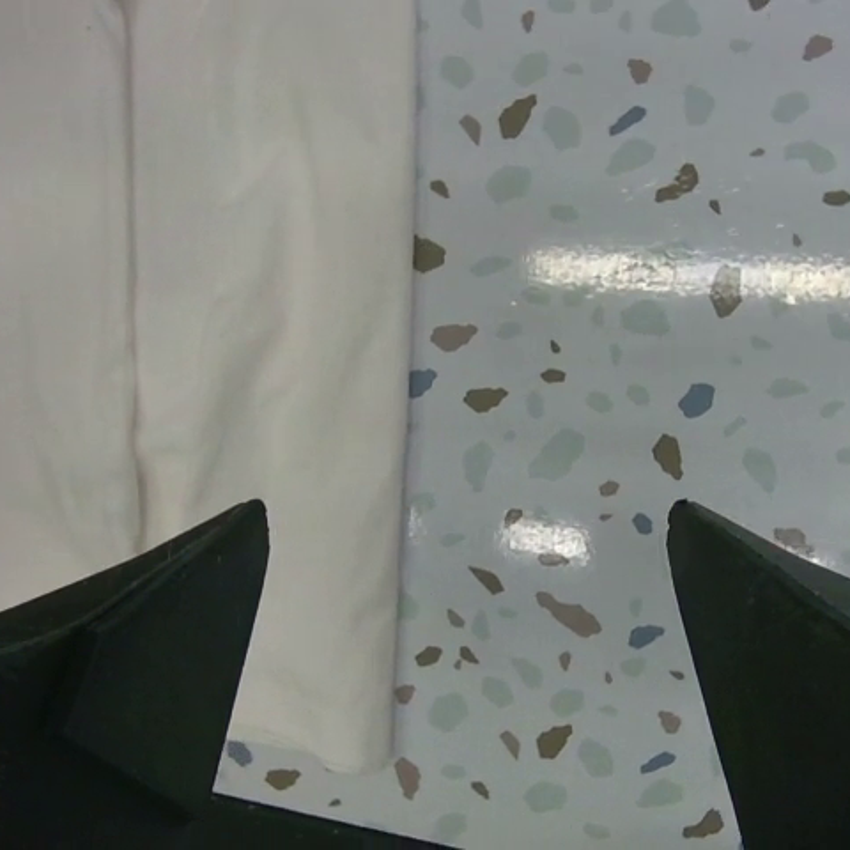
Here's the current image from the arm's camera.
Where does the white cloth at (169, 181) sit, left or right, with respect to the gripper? left
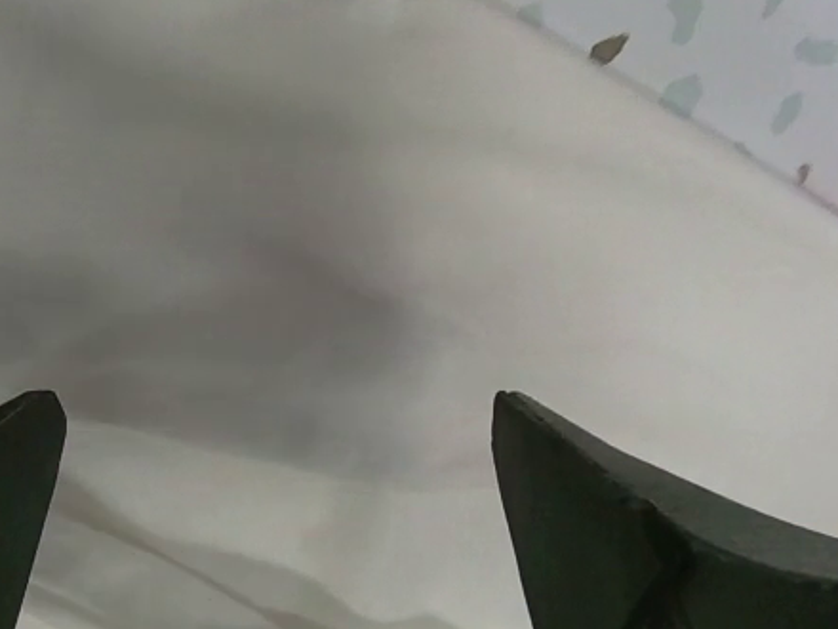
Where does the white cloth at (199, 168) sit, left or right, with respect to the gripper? left
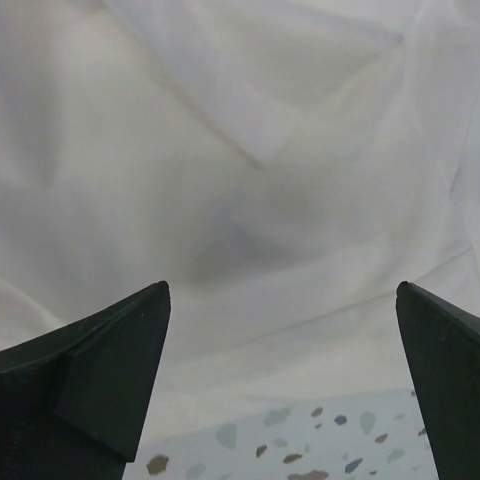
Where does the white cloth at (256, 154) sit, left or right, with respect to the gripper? left
